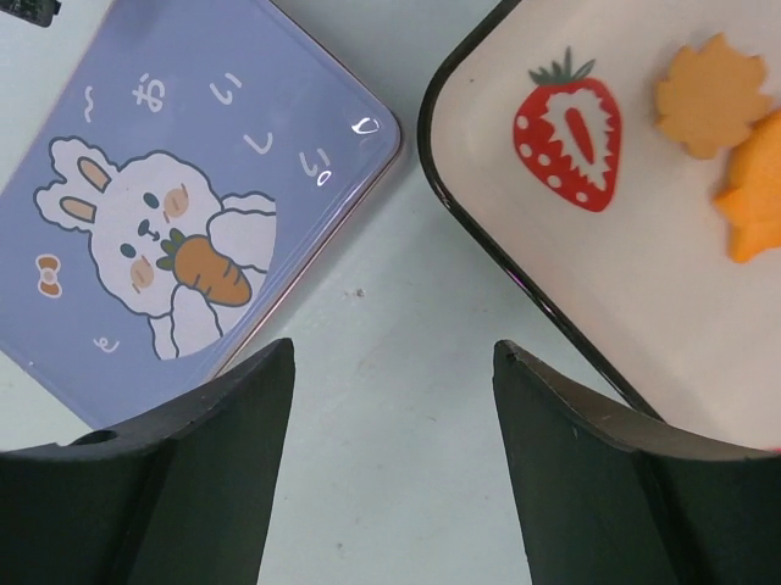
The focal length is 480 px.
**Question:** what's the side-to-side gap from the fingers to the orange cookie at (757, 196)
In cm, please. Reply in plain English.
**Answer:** The lateral shift required before the jaws line up with the orange cookie at (757, 196) is 14.8 centimetres right.

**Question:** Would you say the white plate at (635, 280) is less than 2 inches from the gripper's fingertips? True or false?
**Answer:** False

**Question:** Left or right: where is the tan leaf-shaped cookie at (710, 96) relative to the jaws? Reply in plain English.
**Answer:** To grasp the tan leaf-shaped cookie at (710, 96), the jaws have to slide right.

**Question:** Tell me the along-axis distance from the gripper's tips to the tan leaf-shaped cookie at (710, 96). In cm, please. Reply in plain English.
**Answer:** The gripper's remaining advance to be level with the tan leaf-shaped cookie at (710, 96) is 9.9 centimetres.

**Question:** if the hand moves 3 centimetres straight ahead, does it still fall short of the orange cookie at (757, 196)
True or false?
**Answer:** True

